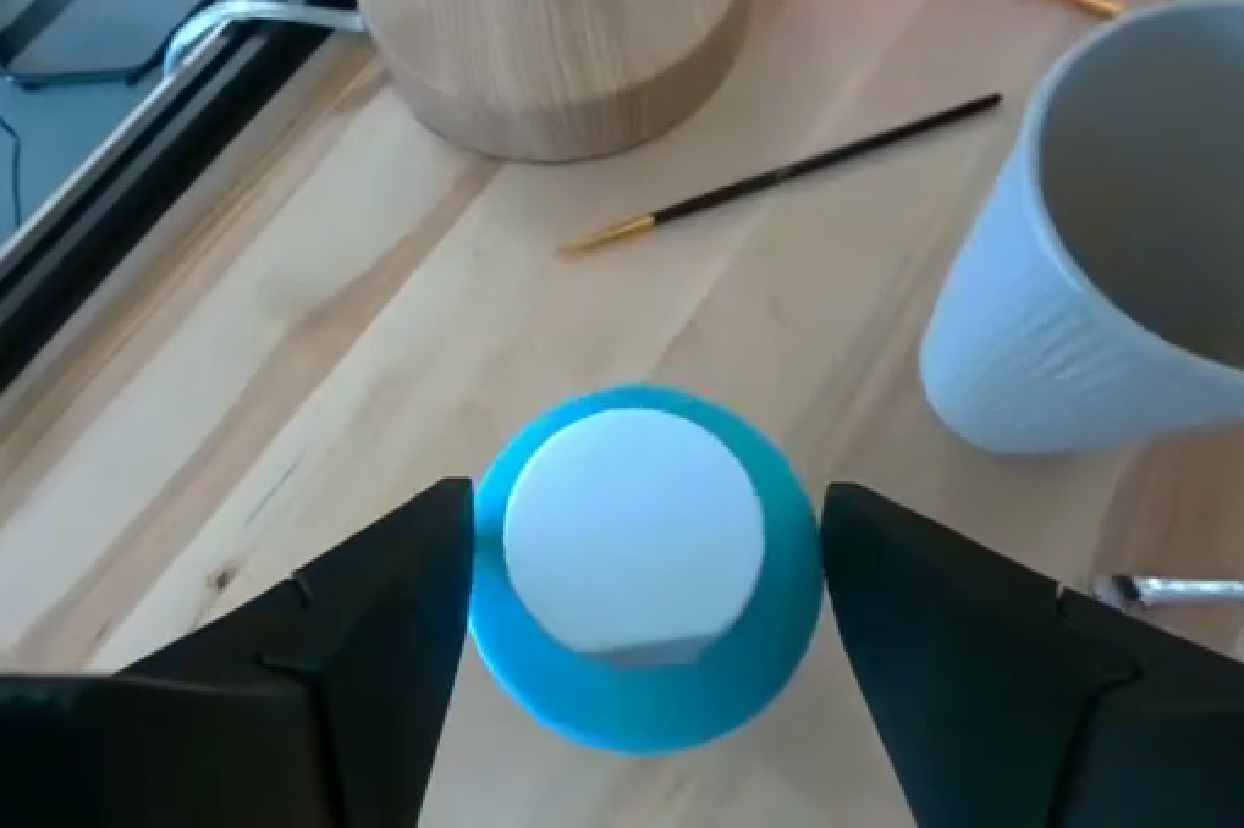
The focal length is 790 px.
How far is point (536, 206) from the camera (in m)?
0.28
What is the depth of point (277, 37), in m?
0.30
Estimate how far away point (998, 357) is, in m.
0.18
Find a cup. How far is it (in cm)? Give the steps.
Location: (1169, 96)
Endpoints: (1137, 13), (1137, 438)
Apparent size = 438 − 13 = 425 px
Physical size ≈ 8.7 cm
Depth = focal length × physical size ÷ apparent size = 790 × 8.7 ÷ 425 = 16.2 cm
